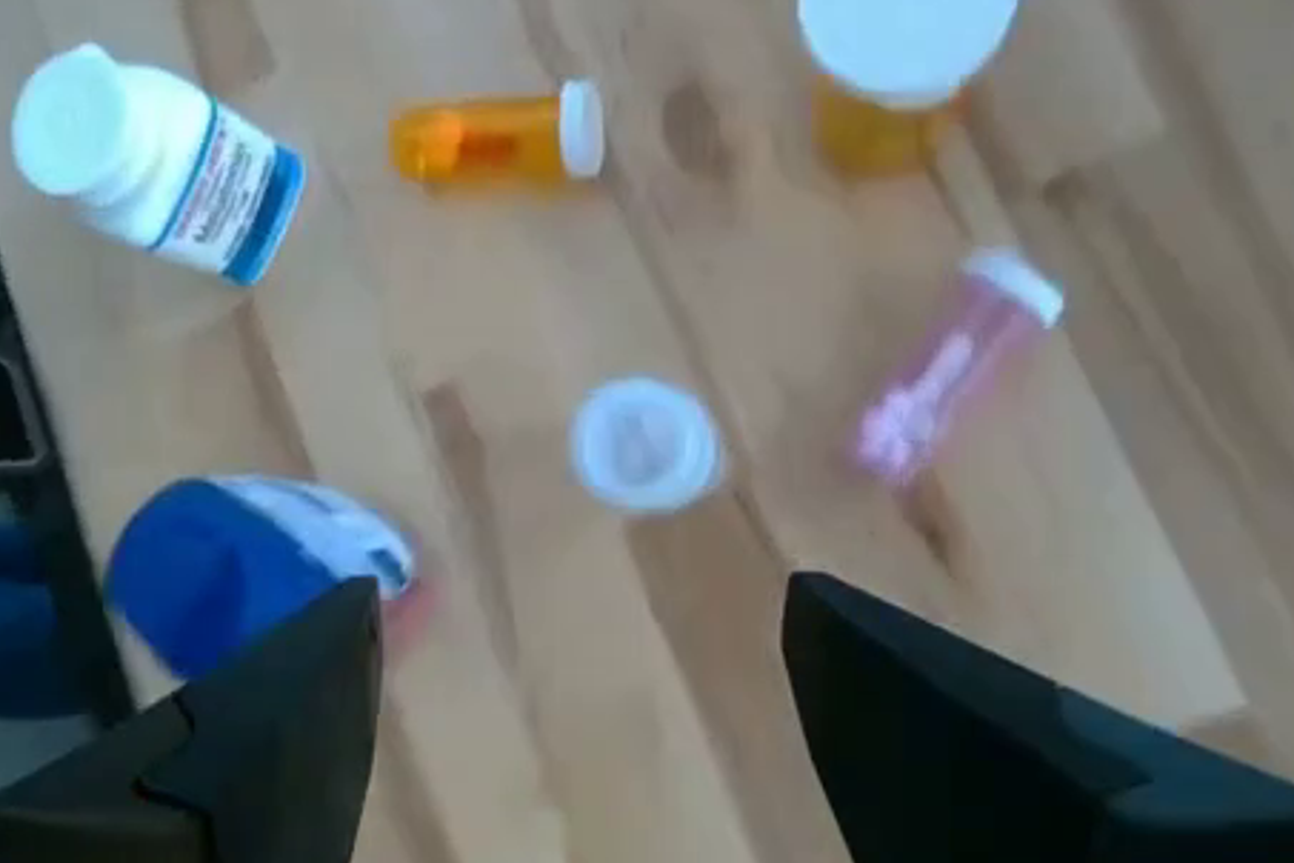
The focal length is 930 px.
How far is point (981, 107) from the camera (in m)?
0.249
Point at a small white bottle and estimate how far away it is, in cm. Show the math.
Position in the image: (178, 178)
Edges: (20, 94), (284, 225)
Size in the image = sqrt((284 - 20)^2 + (225 - 94)^2) = 295 px
Physical size: about 8.4 cm
Distance from the camera = focal length * physical size / size in the image = 930 * 8.4 / 295 = 26.5 cm
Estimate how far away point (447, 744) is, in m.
0.290
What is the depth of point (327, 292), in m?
0.307
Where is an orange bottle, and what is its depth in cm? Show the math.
Position in the image: (487, 138)
Edges: (392, 160), (601, 125)
Size in the image = sqrt((601 - 392)^2 + (160 - 125)^2) = 212 px
Physical size: about 6.7 cm
Distance from the camera = focal length * physical size / size in the image = 930 * 6.7 / 212 = 29.4 cm
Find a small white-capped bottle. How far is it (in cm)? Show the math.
Position in the image: (647, 450)
Edges: (572, 445), (721, 445)
Size in the image = 721 - 572 = 149 px
Physical size: about 3.5 cm
Distance from the camera = focal length * physical size / size in the image = 930 * 3.5 / 149 = 21.8 cm
